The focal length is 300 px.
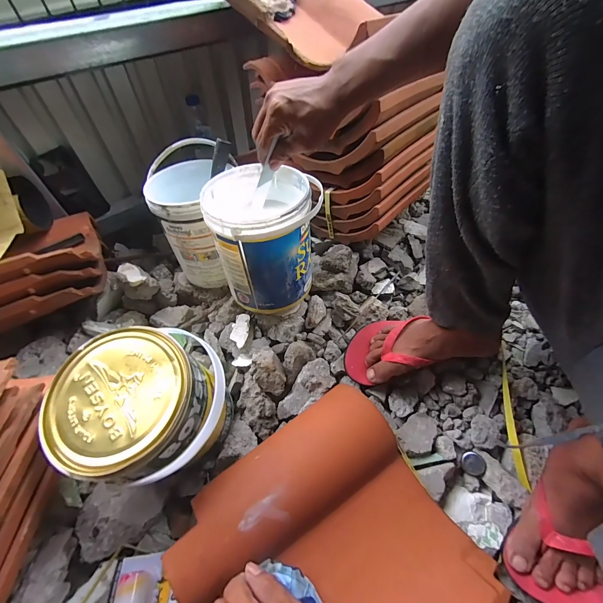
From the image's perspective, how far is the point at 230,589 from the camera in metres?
0.314

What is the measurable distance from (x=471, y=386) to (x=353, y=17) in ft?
2.367

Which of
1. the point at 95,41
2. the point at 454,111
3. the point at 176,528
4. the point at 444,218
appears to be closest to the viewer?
the point at 454,111

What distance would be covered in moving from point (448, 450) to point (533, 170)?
0.411 m

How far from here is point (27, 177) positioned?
1.962 ft

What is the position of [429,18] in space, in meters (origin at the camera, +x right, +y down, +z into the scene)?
(0.129, -0.285, 0.300)

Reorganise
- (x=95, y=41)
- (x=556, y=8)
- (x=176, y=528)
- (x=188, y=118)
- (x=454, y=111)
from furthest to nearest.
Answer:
(x=188, y=118)
(x=95, y=41)
(x=176, y=528)
(x=454, y=111)
(x=556, y=8)

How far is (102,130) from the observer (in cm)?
67.1

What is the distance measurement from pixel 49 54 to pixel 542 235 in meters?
0.782

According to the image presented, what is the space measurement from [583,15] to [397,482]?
0.502 metres

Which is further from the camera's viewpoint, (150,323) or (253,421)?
(150,323)

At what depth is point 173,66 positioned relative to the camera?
0.644 metres

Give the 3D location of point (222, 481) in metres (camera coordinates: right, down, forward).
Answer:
(-0.100, 0.228, 0.377)

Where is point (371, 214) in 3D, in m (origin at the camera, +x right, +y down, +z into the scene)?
(0.126, -0.154, 0.531)

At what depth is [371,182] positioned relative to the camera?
504 mm

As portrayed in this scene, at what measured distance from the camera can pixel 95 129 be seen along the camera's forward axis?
0.662m

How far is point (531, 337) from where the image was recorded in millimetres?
550

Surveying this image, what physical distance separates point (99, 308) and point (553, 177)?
758 mm

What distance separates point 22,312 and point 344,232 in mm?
582

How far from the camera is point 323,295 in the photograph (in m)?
0.612

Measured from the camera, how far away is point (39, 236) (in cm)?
57.8

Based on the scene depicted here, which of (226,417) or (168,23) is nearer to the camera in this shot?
(226,417)

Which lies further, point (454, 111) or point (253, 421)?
point (253, 421)
